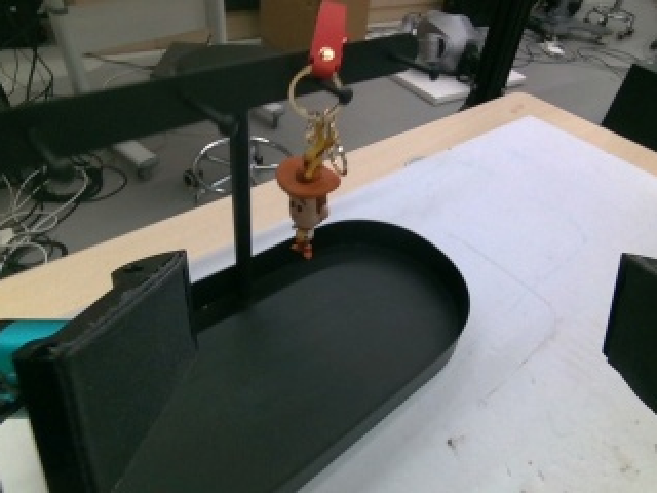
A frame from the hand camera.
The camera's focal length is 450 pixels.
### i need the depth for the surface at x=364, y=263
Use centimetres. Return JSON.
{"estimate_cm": 39.9}

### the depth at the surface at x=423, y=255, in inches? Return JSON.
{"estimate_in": 15.4}

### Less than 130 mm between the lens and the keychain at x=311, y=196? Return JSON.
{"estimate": false}

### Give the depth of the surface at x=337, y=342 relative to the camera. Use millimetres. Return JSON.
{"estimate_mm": 337}

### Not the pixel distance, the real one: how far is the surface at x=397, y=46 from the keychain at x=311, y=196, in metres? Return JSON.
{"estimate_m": 0.111}

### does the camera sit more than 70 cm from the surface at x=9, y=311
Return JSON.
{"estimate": false}

